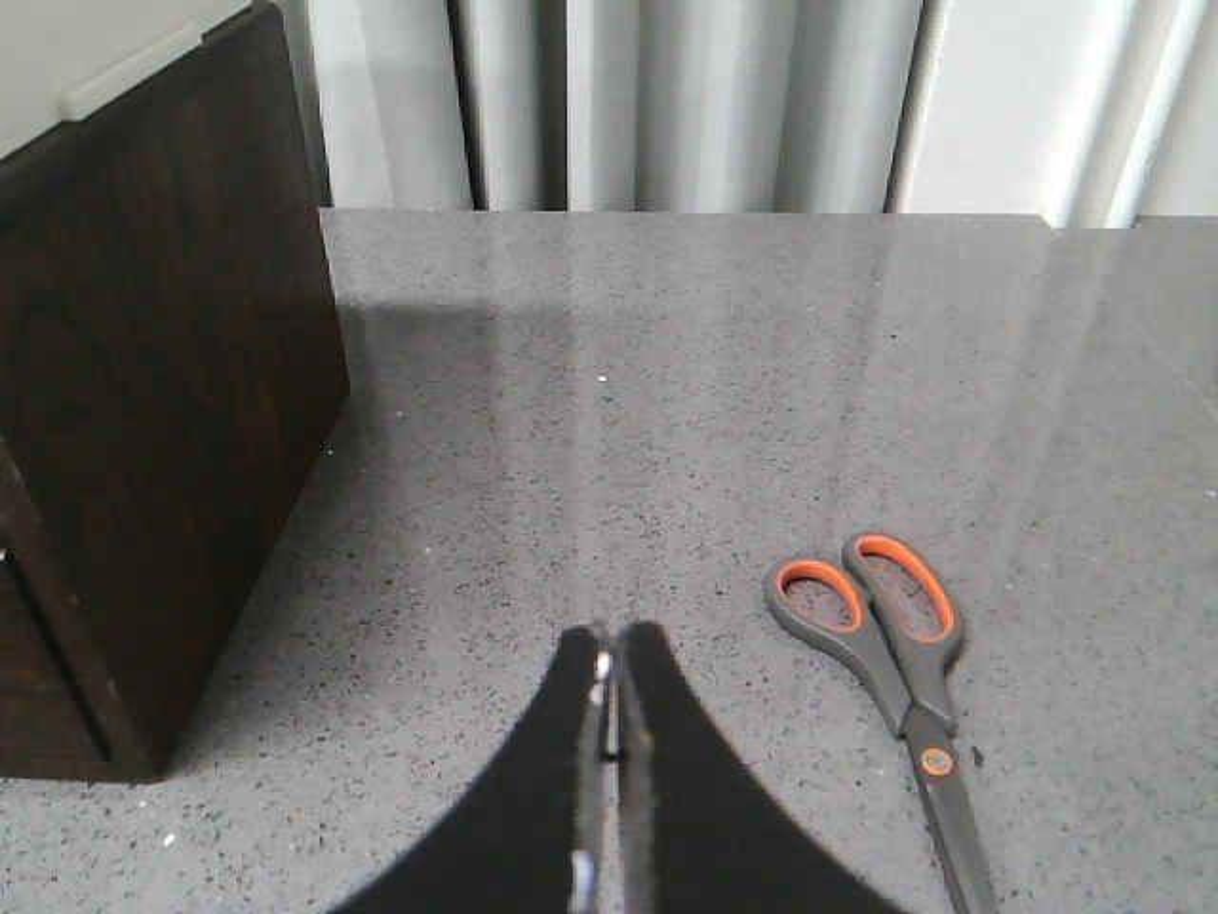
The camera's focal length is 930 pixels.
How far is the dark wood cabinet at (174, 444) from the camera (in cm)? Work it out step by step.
Real size ≈ 24.5 cm
Edge pixels: (174, 63), (174, 751)
Size in the image = 751 - 63 = 688 px
Depth = focal length * real size / size in the image = 930 * 24.5 / 688 = 33.1 cm
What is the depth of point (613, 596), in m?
0.410
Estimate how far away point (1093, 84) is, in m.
0.671
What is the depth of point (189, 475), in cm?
34.4
